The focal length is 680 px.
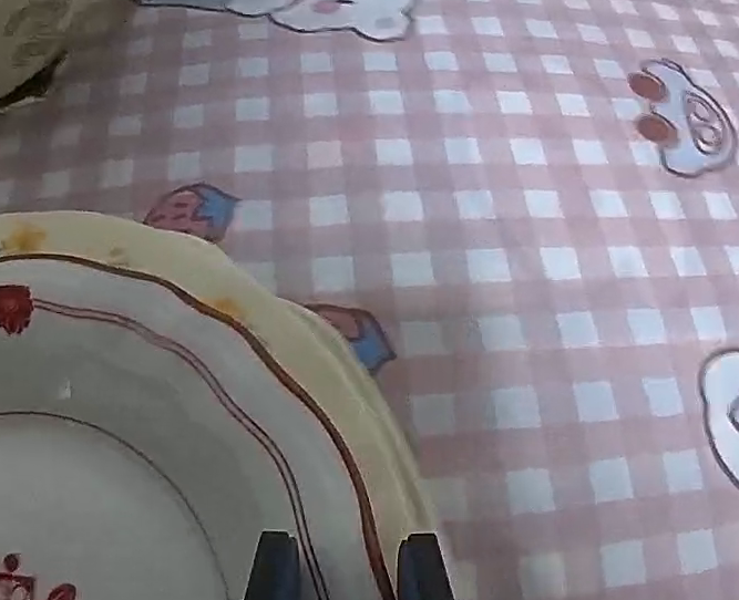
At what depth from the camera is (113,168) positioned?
0.739ft

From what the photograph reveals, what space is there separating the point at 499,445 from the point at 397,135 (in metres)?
0.114

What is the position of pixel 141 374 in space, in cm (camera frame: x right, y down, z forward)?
(-4.3, 1.4, 12.5)

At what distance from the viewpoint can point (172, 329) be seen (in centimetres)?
12.3

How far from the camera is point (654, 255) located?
21.6cm

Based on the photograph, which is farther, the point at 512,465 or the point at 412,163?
the point at 412,163

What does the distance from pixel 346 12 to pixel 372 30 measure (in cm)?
1.7

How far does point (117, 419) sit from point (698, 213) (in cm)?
20.3

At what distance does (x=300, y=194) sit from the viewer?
0.724 feet

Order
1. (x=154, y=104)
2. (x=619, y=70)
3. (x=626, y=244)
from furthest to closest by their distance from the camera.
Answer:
(x=619, y=70) → (x=154, y=104) → (x=626, y=244)

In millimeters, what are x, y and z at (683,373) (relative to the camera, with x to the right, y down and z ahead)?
(97, 21, 194)

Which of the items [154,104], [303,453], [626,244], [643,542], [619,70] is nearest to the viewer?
[303,453]

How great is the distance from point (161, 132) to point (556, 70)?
155 millimetres

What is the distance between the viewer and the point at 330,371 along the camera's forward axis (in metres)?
0.114

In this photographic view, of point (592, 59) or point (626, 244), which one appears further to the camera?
point (592, 59)

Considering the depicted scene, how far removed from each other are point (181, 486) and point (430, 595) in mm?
58

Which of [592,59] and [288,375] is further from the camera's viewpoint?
[592,59]

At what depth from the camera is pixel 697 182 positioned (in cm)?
23.3

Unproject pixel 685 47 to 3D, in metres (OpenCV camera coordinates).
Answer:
(0.144, -0.119, 0.275)

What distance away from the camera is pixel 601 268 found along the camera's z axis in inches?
8.34

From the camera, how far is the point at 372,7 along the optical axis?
0.895 ft

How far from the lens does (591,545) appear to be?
168 millimetres

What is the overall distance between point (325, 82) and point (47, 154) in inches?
4.20
